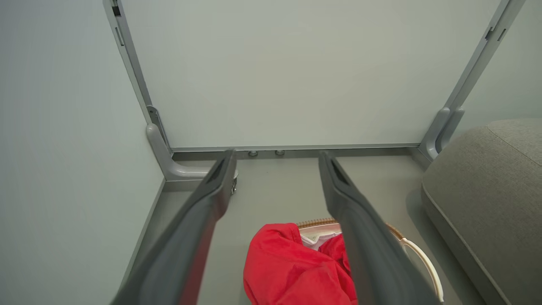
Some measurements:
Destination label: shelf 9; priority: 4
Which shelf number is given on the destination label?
Shelf 9.
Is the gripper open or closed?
The gripper is open.
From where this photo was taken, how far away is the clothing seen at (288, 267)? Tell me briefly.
Roughly 34.0 cm from the viewpoint.
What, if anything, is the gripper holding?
The gripper does not appear to be holding anything.
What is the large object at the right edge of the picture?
A grey upholstered piece of furniture.
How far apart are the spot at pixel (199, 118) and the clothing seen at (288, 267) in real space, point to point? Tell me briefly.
Around 48.1 cm, point to point.
